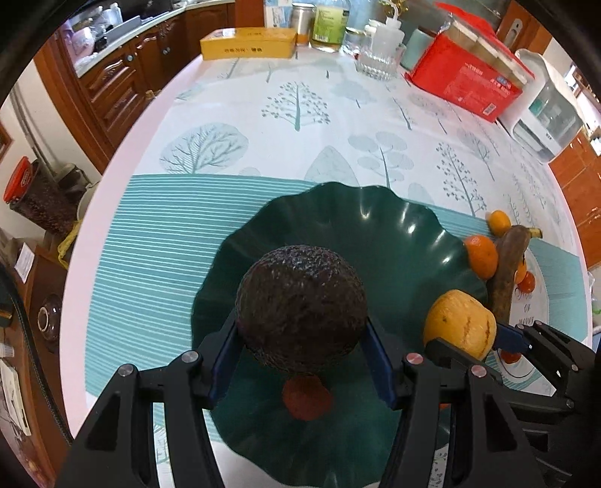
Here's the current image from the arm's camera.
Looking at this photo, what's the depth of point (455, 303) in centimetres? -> 12.3 cm
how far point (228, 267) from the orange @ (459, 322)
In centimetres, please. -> 15.5 cm
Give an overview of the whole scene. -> A black gripper holds a dark, bumpy fruit over a dark green scalloped dish on a table covered with a patterned cloth. More fruit lies in and beside the dish, including a yellow one and several orange ones, while bottles, a yellow box and a red package stand at the far end of the table. Wooden kitchen cabinets are visible in the background.
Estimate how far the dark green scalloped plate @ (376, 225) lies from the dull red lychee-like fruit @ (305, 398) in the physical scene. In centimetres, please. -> 14.0 cm
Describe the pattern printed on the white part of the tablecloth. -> It is printed with stylised trees in pale blue and grey tones.
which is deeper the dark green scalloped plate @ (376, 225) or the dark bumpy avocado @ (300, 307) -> the dark green scalloped plate
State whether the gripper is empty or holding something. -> The gripper is holding a dark, bumpy, rounded fruit between its fingers.
